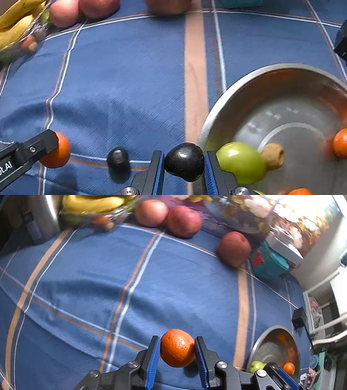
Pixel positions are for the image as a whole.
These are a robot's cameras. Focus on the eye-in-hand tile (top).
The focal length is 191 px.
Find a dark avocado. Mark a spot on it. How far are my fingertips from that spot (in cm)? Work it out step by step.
Where the fingertips would meet: at (183, 159), depth: about 12.9 cm
Dark avocado: at (184, 161), depth: about 11.6 cm
Forward = object depth - fingertip depth = 11.6 - 12.9 = -1.3 cm
Right of the fingertips: about 0.1 cm
Down from the fingertips: about -0.3 cm
Total distance = sqrt(forward^2 + right^2 + down^2) = sqrt((-1.3)^2 + 0.1^2 + (-0.3)^2) = 1.3 cm
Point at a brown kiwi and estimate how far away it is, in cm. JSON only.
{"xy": [274, 156], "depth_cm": 16.4}
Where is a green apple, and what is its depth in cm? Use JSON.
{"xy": [241, 162], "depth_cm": 15.5}
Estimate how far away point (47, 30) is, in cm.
30.0
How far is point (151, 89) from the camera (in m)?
0.22
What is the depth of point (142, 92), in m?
0.22
